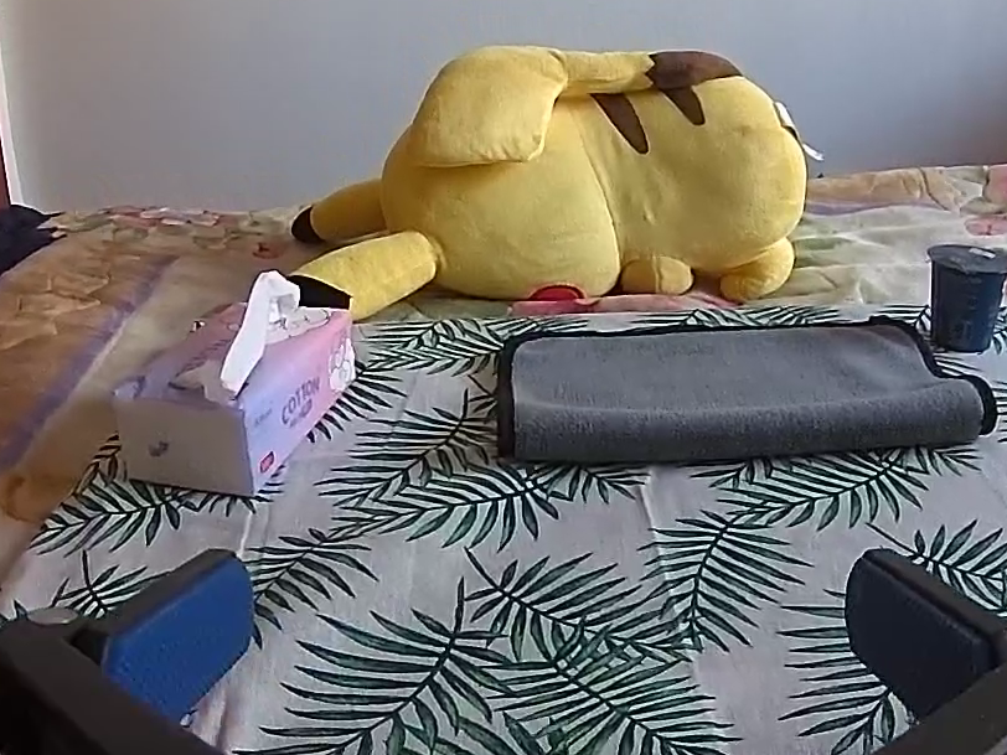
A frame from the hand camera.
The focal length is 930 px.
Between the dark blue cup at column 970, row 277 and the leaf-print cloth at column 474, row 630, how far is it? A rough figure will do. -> around 45 centimetres
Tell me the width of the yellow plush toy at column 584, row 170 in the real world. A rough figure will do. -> around 22 centimetres
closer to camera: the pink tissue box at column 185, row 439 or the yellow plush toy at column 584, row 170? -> the pink tissue box
